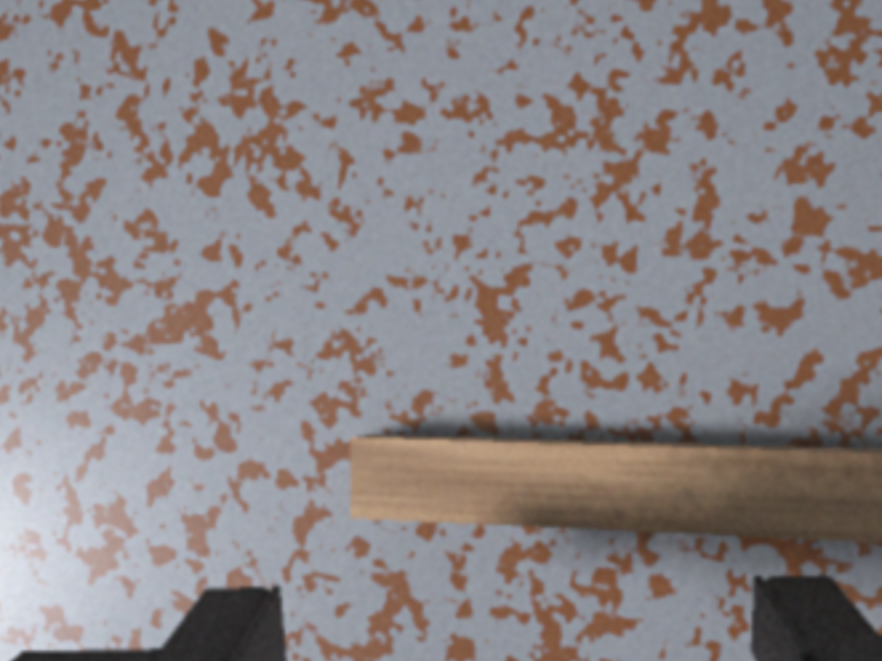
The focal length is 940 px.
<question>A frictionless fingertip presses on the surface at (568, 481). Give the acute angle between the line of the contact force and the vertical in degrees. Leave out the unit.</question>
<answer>0</answer>
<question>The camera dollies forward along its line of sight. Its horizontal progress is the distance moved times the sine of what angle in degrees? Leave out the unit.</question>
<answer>15</answer>
